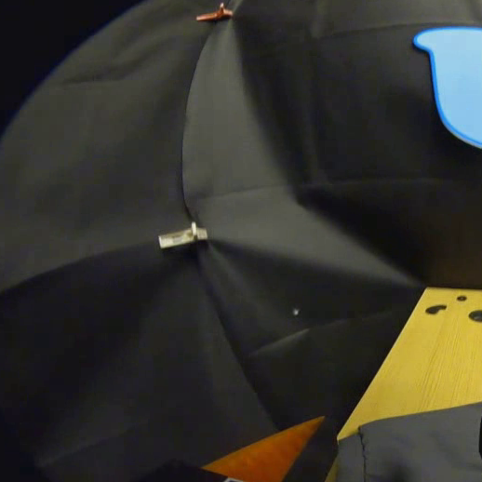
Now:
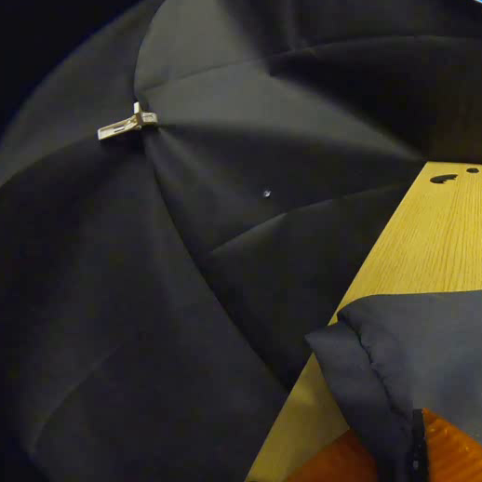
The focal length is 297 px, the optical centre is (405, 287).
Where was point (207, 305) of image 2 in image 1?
[241, 393]
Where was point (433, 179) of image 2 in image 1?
[428, 309]
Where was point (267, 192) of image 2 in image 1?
[296, 310]
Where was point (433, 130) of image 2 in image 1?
[430, 261]
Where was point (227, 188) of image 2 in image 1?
[264, 303]
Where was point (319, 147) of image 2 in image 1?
[339, 276]
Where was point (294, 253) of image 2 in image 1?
[316, 359]
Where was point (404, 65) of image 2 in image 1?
[405, 210]
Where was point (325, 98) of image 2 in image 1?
[343, 234]
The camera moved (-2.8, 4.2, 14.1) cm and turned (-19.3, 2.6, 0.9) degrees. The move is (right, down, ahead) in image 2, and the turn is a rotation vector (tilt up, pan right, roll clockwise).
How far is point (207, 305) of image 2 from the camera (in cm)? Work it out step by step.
Match in image 1: (241, 393)
Lens distortion: too large to triangulate
Depth ≈ 45.9 cm
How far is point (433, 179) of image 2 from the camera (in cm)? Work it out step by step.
Match in image 1: (428, 309)
Lens distortion: too large to triangulate
Depth ≈ 46.7 cm
